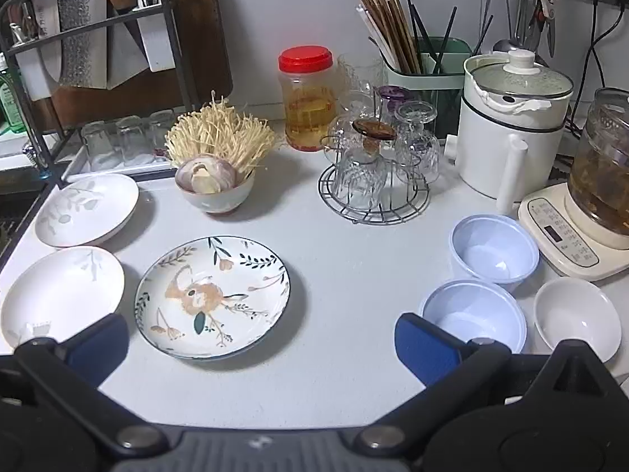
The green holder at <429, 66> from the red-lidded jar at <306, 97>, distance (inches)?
~8.8 inches
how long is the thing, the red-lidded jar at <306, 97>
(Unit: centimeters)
It's 18.7 centimeters long.
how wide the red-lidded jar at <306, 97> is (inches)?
It measures about 3.6 inches.
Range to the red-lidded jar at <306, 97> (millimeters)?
687 millimeters from the camera.
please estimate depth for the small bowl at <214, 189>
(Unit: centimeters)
It's 55.6 centimeters away.
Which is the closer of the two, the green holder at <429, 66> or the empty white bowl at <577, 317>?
The empty white bowl, I think.
